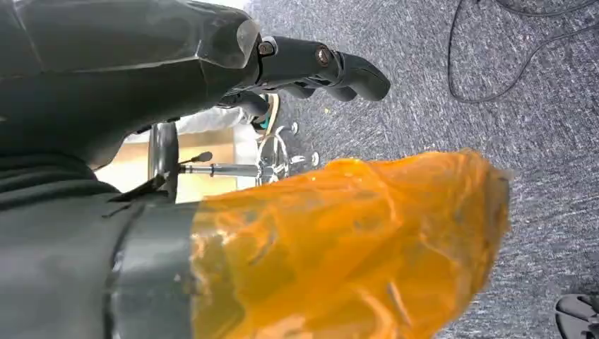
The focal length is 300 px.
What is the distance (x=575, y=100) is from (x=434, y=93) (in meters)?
0.19

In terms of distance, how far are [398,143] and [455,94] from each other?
13.5 centimetres

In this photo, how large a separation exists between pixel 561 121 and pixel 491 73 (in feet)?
0.38

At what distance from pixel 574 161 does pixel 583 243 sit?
0.10 metres

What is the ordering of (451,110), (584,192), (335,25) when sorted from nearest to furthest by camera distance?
(584,192), (451,110), (335,25)

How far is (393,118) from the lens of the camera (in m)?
0.60

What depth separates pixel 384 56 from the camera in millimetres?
621

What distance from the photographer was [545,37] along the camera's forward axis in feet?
1.30

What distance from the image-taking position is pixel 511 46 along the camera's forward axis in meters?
0.43

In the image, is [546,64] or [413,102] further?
[413,102]

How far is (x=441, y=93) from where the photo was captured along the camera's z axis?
0.51 m

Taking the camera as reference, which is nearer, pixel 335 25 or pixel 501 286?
pixel 501 286

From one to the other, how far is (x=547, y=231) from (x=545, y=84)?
0.19 metres

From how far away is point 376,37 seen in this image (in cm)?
64.2

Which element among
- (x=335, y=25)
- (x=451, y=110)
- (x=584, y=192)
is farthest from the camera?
(x=335, y=25)

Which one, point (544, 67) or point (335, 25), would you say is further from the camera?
point (335, 25)

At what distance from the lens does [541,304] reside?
39.3cm

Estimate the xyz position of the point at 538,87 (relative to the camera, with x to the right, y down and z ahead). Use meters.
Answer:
(0.313, -0.113, 0.401)

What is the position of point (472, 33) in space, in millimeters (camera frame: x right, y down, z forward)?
(265, -218, 475)

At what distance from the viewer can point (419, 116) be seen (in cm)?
54.5

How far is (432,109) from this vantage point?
1.717 feet

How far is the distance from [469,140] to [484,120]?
36 mm

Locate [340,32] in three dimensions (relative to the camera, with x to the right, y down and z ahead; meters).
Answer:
(0.088, -0.344, 0.748)
